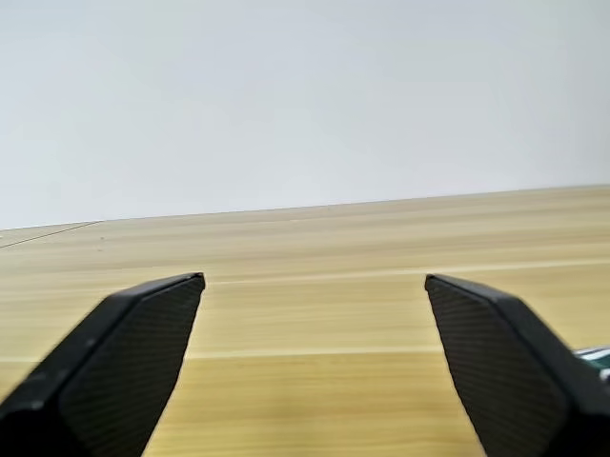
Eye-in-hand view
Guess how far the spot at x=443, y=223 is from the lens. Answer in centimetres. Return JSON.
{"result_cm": 43.1}

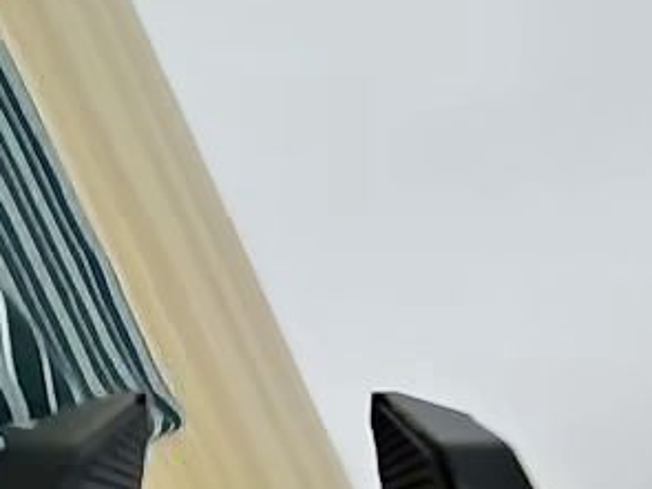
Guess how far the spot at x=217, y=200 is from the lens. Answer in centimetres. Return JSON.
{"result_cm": 64.8}

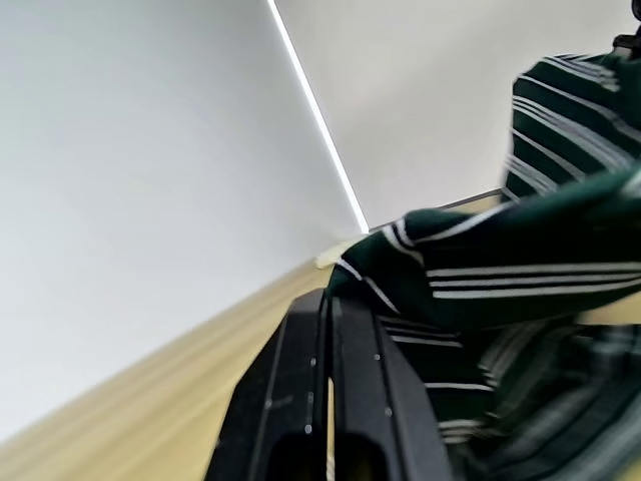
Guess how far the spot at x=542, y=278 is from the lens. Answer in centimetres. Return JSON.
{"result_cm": 9.2}

